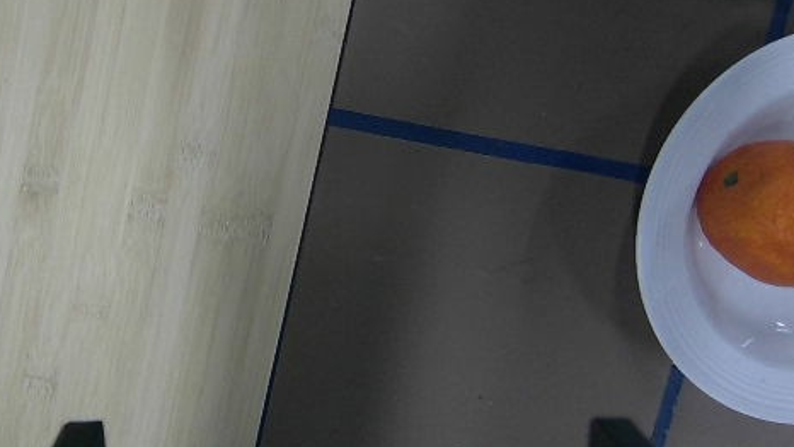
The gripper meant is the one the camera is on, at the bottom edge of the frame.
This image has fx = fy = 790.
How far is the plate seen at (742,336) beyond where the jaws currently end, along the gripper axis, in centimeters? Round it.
~28 cm
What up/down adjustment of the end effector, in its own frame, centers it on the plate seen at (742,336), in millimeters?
down: 74 mm
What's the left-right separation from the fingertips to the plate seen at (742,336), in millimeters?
right: 248 mm
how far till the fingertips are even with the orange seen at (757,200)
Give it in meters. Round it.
~0.24 m
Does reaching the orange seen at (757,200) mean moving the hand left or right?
right
